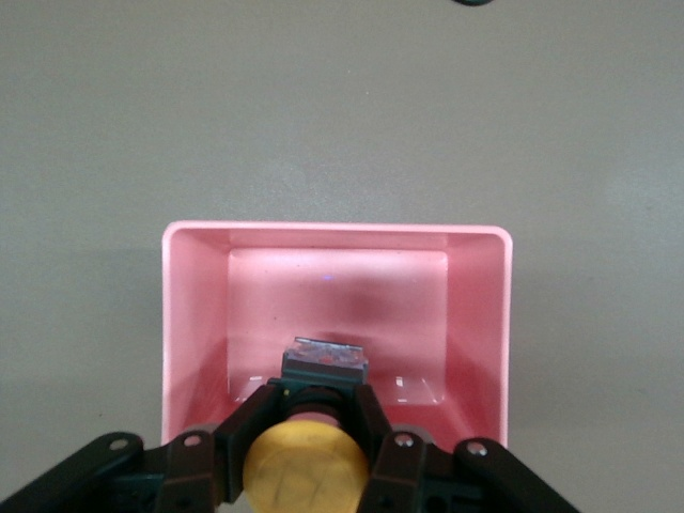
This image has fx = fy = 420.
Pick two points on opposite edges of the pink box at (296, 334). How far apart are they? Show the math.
True size ≈ 14.3 cm
Edge pixels: (163, 332), (508, 339)
Apparent size = √((508 - 163)² + (339 - 332)²) = 345 px
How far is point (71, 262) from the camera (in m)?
0.237
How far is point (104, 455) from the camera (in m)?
0.103
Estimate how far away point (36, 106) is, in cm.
23.5
